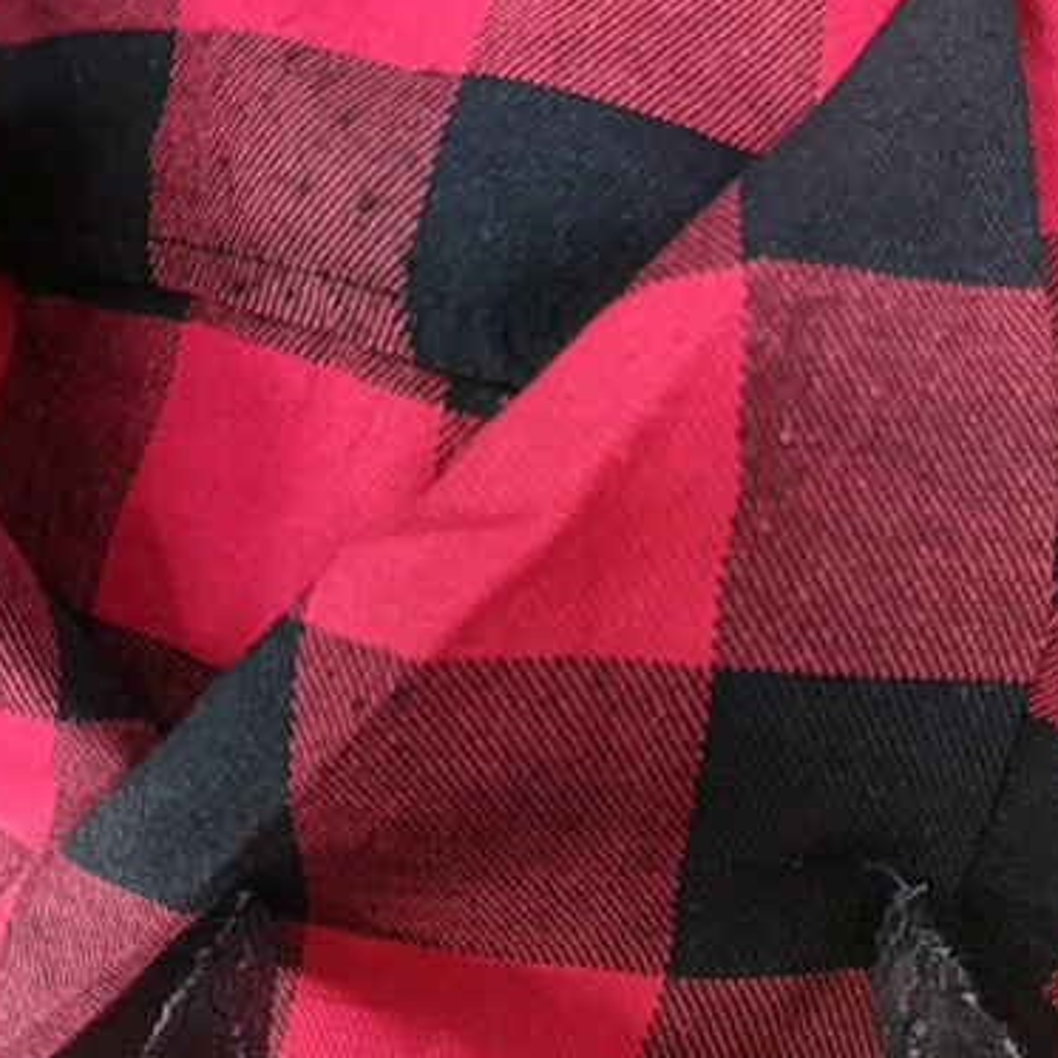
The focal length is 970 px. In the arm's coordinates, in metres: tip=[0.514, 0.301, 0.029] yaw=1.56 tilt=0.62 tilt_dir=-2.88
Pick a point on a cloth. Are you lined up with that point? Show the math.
Cloth: at (557, 375)
Going straight down, the gripper lands at: (576, 940)
Offset right in the image ≈ 0.001 m
Offset up in the image ≈ 0.056 m
Image right, in the arm's axes = (cos(yaw), sin(yaw)) = (cos(1.56), sin(1.56)) = (0.011, 1.000)
Image up, in the arm's axes = (-sin(yaw), cos(yaw)) = (-1.000, 0.011)
Move = offset right × image right + offset up × image up = 0.001 × (0.011, 1.000) + 0.056 × (-1.000, 0.011) = (-0.056, 0.002) m
Target = tip + move = (0.514, 0.301) + (-0.056, 0.002) = (0.458, 0.303) m
Distance to move = √((-0.056)² + 0.002²) = 0.056 m
Lined up (within 0.02 m)? 0.056 ≥ 0.02, so no
